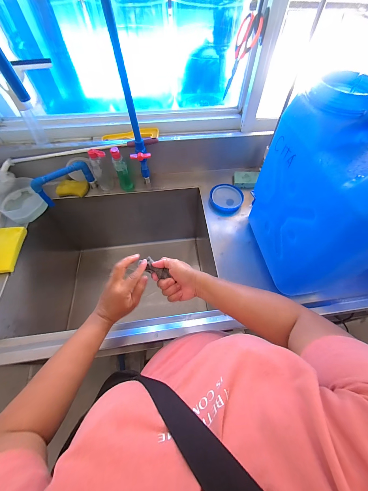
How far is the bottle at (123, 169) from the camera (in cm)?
73.4
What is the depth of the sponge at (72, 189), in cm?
75.7
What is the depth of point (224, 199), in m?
0.740
